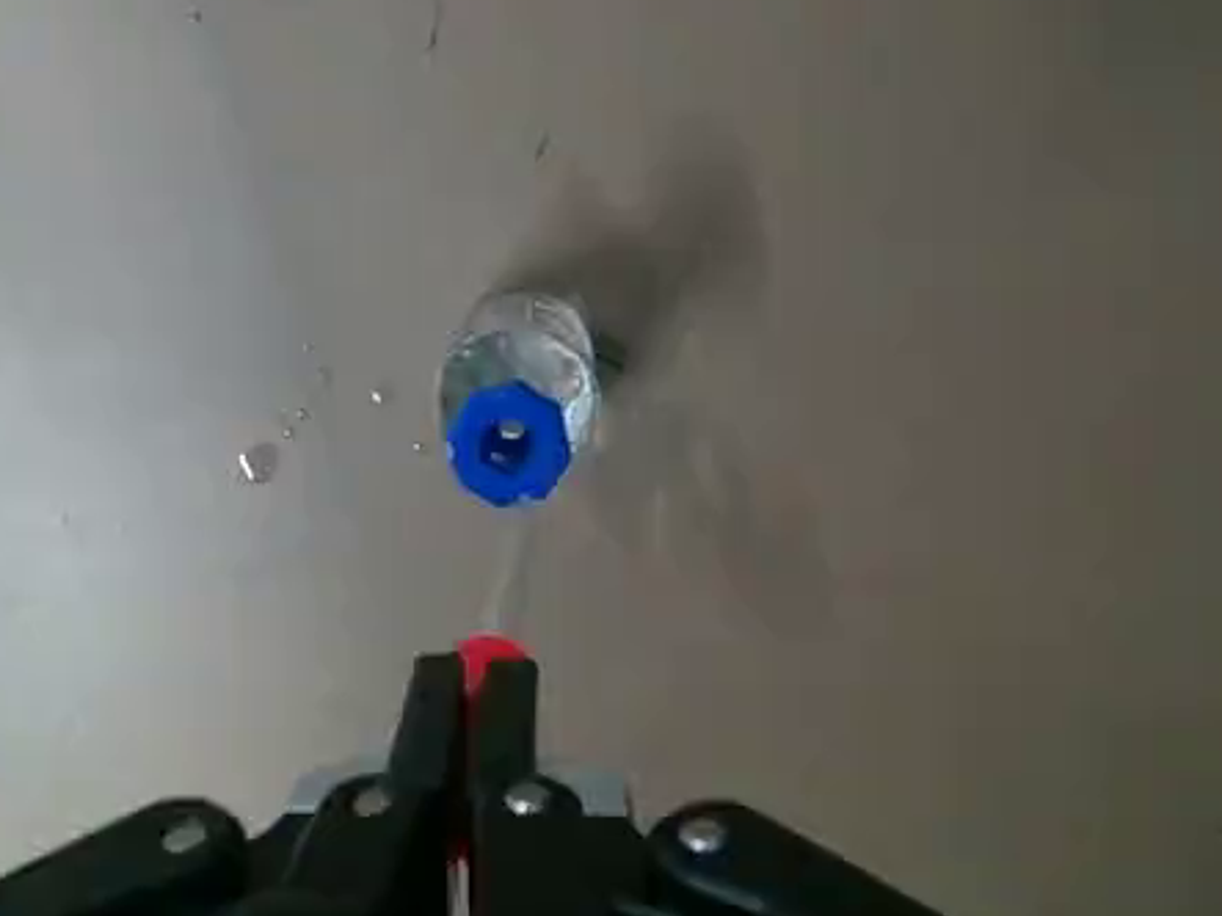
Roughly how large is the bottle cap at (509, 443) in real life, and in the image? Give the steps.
True size: about 3.3 cm
Edges: (449, 456), (563, 433)
Apparent size = sqrt((563 - 449)^2 + (456 - 433)^2) = 116 px
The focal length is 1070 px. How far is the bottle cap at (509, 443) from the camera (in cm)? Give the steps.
Depth = focal length * true size / apparent size = 1070 * 3.3 / 116 = 30.4 cm
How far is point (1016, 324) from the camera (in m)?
0.407
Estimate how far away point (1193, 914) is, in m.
0.466
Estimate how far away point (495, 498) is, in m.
0.307
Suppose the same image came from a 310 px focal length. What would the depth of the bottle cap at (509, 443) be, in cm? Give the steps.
Depth = focal length * true size / apparent size = 310 * 3.3 / 116 = 8.8 cm
